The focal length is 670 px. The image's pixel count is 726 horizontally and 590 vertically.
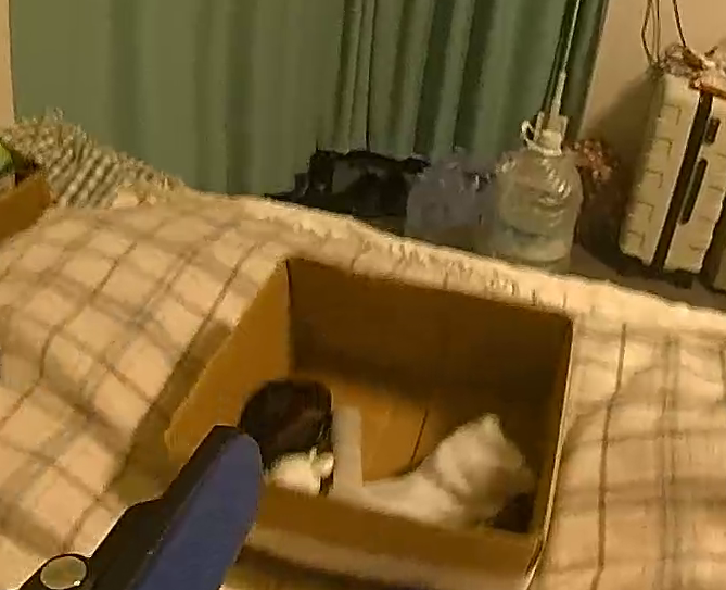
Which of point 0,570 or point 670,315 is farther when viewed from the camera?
point 670,315

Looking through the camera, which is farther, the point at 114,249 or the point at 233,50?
the point at 233,50

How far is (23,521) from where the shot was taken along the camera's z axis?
0.355 m

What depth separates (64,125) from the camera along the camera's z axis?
2.872ft

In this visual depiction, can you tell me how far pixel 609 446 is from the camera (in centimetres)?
45.6

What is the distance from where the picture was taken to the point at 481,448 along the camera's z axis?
1.379ft

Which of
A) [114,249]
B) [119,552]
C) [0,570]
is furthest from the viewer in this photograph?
[114,249]

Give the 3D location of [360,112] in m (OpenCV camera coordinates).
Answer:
(-0.020, -0.685, 2.479)

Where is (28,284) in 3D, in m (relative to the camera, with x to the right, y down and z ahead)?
(-0.276, -0.005, 0.500)

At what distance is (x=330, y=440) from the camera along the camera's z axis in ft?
1.538

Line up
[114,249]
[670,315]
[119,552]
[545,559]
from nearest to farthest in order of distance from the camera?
[119,552] → [545,559] → [114,249] → [670,315]

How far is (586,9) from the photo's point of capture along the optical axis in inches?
80.58

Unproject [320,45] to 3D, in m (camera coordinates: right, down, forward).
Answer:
(-0.169, -0.850, 2.202)

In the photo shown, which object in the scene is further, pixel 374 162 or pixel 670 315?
pixel 374 162

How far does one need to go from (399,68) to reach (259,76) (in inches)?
28.31

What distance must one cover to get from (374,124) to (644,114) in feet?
3.319

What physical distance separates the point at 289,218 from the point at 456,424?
0.473 metres

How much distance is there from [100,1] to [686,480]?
1.237 meters

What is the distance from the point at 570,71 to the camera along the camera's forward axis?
2189 mm

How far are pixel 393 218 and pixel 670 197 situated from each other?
87.3cm

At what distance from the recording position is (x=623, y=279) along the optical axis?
6.429 ft

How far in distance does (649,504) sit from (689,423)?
0.075m

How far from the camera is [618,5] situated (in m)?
1.996
